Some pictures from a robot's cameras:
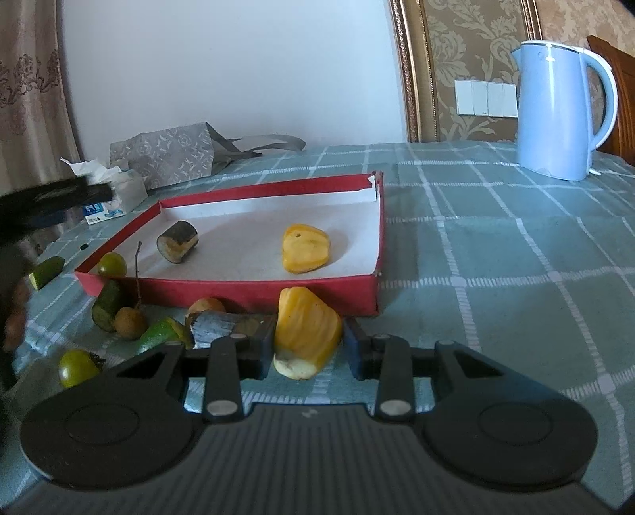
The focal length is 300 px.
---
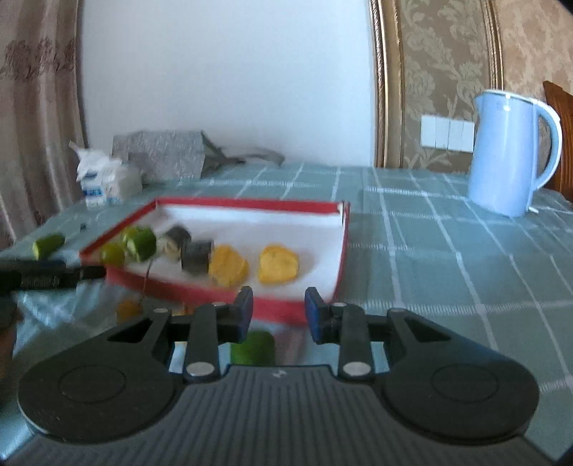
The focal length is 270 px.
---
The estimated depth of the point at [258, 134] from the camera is 32.4 inches.
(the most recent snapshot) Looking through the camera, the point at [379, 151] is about 26.3 inches away.
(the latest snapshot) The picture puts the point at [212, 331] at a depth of 2.9 inches.
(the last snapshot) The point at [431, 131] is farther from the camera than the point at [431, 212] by 8.7 inches.
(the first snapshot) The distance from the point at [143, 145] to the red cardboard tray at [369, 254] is 22.5 inches.
